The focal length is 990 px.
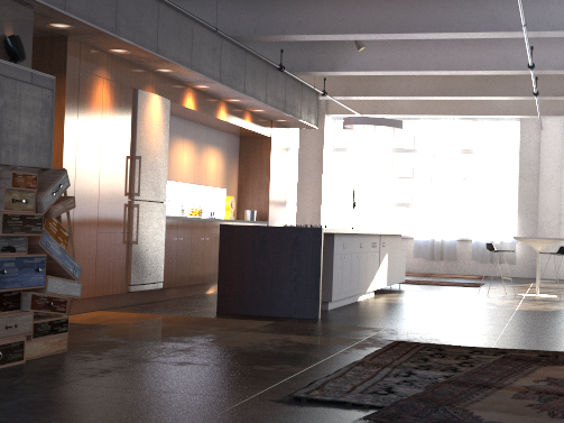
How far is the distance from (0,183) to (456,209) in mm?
18229

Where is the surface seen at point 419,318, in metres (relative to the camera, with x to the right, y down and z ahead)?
(1.53, 1.18, 10.99)

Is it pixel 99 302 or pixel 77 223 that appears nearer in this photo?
pixel 77 223

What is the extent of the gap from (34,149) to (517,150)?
17.1 metres

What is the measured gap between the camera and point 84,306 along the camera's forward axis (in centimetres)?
1024

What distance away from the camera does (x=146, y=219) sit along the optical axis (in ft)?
37.4

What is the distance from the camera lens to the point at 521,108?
2062 cm

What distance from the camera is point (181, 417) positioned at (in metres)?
4.81

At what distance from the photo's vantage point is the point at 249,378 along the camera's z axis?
614 cm

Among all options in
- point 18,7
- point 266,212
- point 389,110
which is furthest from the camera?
point 389,110

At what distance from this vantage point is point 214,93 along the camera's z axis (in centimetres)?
1335

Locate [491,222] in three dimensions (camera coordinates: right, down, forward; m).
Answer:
(4.95, 0.27, 23.36)

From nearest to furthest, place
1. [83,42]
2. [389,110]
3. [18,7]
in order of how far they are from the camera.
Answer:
[18,7] → [83,42] → [389,110]

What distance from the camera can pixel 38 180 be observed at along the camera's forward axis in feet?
22.7

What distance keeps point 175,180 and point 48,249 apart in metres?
6.97

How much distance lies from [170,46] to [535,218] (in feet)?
47.2

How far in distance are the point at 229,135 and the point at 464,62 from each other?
12.7 feet

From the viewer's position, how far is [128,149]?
11021 mm

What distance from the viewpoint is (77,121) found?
9.86 meters

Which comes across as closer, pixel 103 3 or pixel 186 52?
pixel 103 3

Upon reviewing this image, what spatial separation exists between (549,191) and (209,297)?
488 inches

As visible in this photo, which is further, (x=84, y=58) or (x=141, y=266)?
(x=141, y=266)

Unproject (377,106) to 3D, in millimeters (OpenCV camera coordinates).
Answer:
(2059, -2278, 21453)
